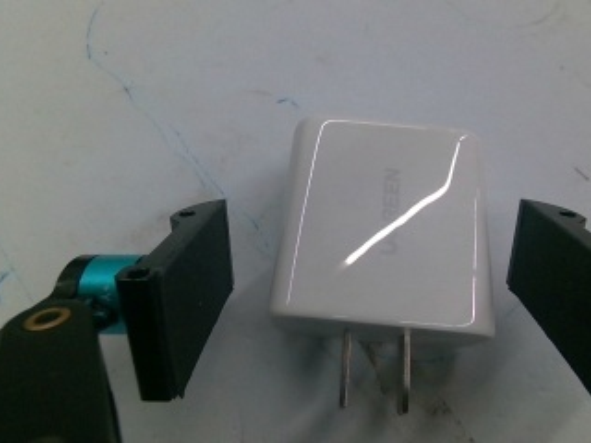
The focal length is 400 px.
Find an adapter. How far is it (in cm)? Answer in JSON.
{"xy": [383, 277], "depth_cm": 8.3}
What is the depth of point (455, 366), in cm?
10.1
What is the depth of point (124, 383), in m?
0.10
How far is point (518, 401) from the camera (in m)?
0.10
